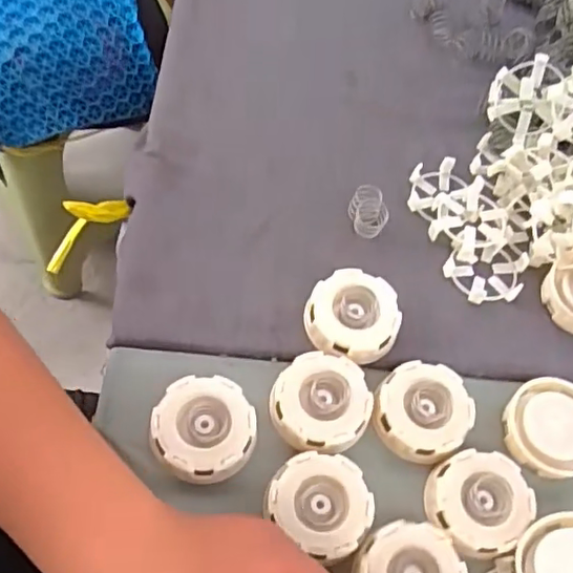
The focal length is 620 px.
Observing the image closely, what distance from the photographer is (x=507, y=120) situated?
49.7 centimetres

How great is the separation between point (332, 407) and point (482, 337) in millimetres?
125

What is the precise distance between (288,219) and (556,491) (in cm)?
26.0

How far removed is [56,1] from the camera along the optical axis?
2.668ft

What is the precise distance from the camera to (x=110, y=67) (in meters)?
0.832

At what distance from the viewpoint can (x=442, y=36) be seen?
0.565 metres

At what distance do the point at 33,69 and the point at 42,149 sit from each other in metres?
0.138

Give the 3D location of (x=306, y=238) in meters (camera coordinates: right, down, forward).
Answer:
(0.015, -0.033, 0.455)

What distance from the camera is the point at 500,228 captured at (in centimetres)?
45.7

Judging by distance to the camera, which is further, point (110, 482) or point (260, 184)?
point (260, 184)

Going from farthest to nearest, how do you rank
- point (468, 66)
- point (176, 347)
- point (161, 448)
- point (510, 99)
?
1. point (468, 66)
2. point (510, 99)
3. point (176, 347)
4. point (161, 448)

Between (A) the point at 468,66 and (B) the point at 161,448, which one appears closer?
(B) the point at 161,448

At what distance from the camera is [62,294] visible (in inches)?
45.85

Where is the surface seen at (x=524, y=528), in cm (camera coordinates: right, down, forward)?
(13.9, 14.1, 34.8)

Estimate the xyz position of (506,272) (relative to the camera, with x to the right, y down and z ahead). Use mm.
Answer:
(163, -10, 457)

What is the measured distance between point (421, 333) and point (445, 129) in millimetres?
182

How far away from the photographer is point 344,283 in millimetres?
420

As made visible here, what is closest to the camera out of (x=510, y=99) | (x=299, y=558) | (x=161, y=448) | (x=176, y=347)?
(x=299, y=558)

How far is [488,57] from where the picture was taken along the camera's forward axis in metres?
0.556

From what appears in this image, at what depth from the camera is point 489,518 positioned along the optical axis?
1.151 feet

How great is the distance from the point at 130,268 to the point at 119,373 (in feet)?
0.247

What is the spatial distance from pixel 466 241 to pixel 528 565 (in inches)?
8.83
